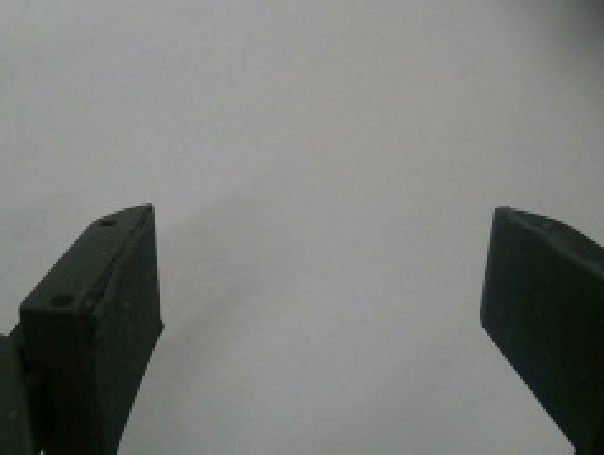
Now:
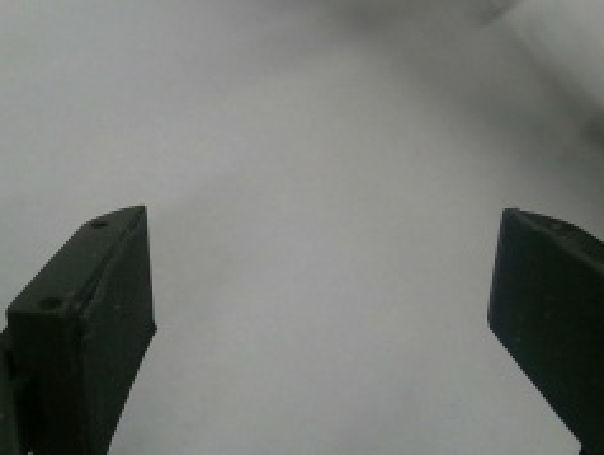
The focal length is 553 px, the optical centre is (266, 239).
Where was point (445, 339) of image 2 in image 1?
[453, 298]
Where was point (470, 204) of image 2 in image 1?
[488, 160]
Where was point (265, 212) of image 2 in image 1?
[258, 163]
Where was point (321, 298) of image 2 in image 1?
[316, 252]
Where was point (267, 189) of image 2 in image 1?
[262, 140]
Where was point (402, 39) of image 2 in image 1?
out of view
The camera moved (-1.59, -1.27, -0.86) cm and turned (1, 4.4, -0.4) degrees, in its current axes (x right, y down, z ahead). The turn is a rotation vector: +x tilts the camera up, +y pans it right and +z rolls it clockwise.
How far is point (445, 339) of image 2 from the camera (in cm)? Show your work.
In image 1: (453, 298)
Lens distortion: small
With the camera's turn undone = (453, 298) rotated by (-1, -4.4, 0.4) degrees = (407, 307)
Parallax in x = 407 - 445 = -38 px
Pixels from centre = 407 - 266 = 141 px
Depth = (focal length * move right - pixels from centre * move ahead) / parallax = (553 * (-1.59) - 141 * (-0.86)) / (-38) = (-879.27 - (-121.26)) / (-38) = -758.01 / (-38) = 19.9 cm
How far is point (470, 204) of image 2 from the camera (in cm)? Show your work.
In image 1: (488, 160)
Lens distortion: small
With the camera's turn undone = (488, 160) rotated by (-1, -4.4, 0.4) degrees = (440, 173)
Parallax in y = 173 - 204 = -31 px
Pixels from centre = 173 - 239 = -66 px
Depth = (focal length * move down - pixels from centre * move ahead) / parallax = (553 * (-1.27) - (-66) * (-0.86)) / (-31) = (-702.31 - 56.76) / (-31) = -759.07 / (-31) = 24.5 cm
